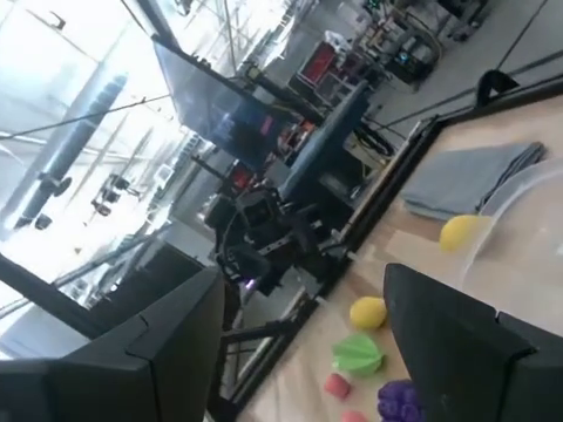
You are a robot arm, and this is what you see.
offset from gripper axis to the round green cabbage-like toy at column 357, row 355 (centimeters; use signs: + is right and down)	9.4, 26.2
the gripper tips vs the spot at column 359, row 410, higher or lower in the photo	higher
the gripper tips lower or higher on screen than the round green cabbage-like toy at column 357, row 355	higher
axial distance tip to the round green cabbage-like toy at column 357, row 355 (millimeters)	268
